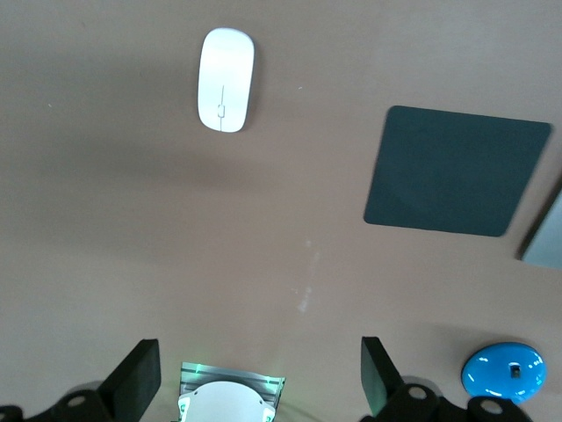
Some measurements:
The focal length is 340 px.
sideways move to the white mouse ... 5.3 cm to the left
forward reach from the fingertips to the white mouse ... 23.2 cm
